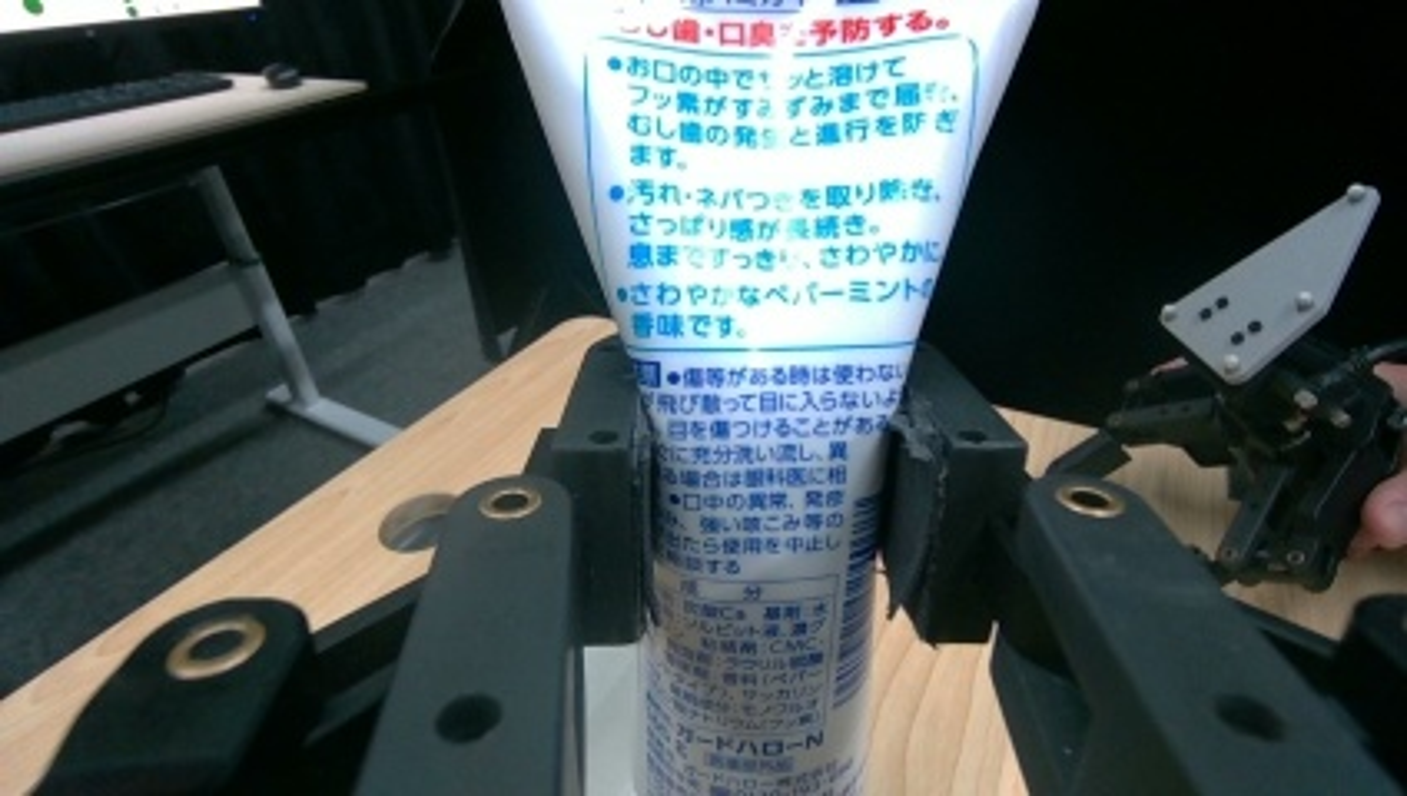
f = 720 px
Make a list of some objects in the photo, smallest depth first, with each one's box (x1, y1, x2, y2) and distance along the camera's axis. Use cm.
1. black keyboard: [0, 73, 232, 133], 118.9 cm
2. black computer mouse: [262, 63, 302, 90], 121.4 cm
3. white desk: [0, 76, 398, 448], 127.7 cm

